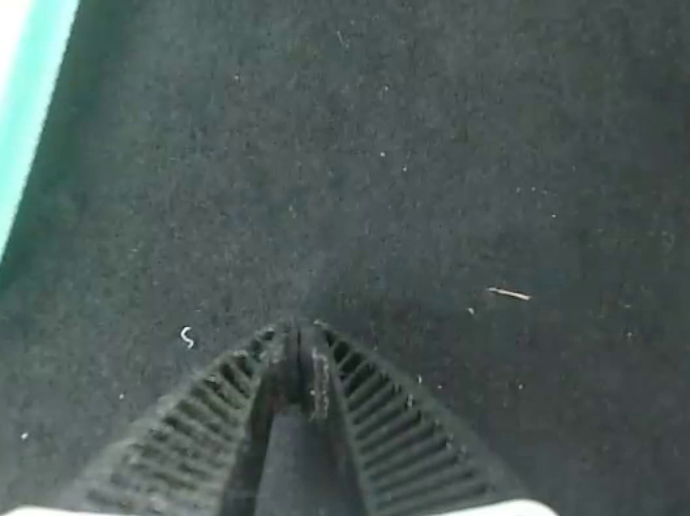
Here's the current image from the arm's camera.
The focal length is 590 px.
[request] Say the depth of the surface at (215, 489).
[reply] That's 86 mm.
[request] Say the depth of the surface at (509, 120).
[reply] That's 145 mm.
[request] Say the depth of the surface at (151, 372).
[reply] That's 137 mm.
[request] Say the depth of the surface at (80, 458).
[reply] That's 135 mm.
[request] Say the depth of the surface at (257, 396).
[reply] That's 108 mm.
